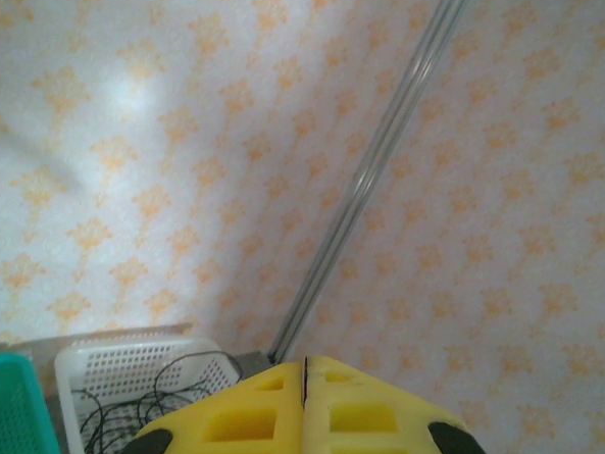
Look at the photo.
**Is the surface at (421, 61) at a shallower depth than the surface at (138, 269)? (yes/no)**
No

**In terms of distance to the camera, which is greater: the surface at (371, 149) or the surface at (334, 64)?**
surface at (371, 149)

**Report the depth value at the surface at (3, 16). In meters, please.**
0.390

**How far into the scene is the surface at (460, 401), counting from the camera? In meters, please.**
0.690

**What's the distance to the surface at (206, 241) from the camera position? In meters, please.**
0.691

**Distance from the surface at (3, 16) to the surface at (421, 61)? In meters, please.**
0.640

